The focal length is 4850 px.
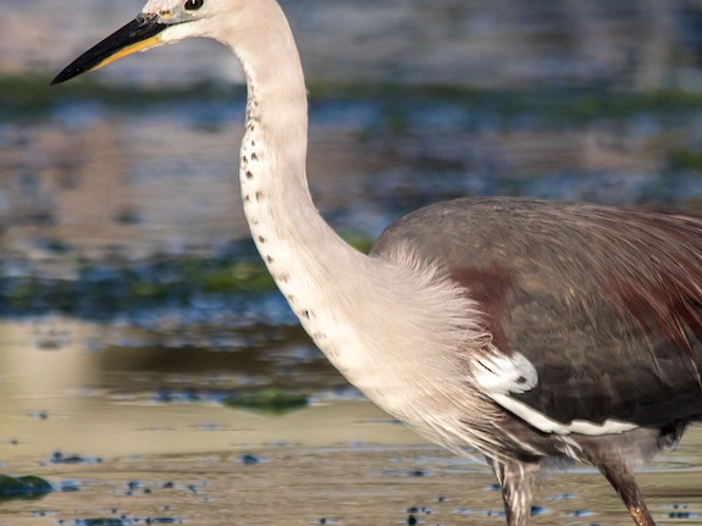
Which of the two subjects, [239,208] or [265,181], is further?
[239,208]

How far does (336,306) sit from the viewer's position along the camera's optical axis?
15.0 meters

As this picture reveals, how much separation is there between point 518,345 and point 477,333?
0.50ft

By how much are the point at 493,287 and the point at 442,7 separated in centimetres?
2918

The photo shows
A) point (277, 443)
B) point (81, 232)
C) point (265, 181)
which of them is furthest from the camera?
point (81, 232)

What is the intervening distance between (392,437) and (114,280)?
575cm

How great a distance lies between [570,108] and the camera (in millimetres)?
34143

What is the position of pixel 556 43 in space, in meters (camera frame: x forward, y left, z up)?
(40.56, -1.71, 1.84)

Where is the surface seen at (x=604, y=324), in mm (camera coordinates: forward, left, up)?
(15413, -807, -194)

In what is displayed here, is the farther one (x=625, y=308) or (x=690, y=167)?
(x=690, y=167)

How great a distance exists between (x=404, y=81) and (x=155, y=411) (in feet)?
56.5

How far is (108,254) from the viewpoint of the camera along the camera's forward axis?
84.3ft

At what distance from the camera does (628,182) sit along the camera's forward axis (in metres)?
28.6

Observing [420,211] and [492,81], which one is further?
[492,81]

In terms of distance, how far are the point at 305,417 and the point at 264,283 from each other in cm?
498

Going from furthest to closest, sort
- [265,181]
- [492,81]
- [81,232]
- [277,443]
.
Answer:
1. [492,81]
2. [81,232]
3. [277,443]
4. [265,181]

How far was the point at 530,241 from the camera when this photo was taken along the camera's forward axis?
15.5m

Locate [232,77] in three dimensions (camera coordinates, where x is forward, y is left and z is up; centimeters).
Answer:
(3765, 92, 144)

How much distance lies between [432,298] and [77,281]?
9362 millimetres

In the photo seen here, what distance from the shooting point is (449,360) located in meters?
15.1

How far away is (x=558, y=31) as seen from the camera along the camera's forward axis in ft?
137

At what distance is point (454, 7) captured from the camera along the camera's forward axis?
44.3 meters

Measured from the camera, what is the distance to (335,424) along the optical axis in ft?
63.1
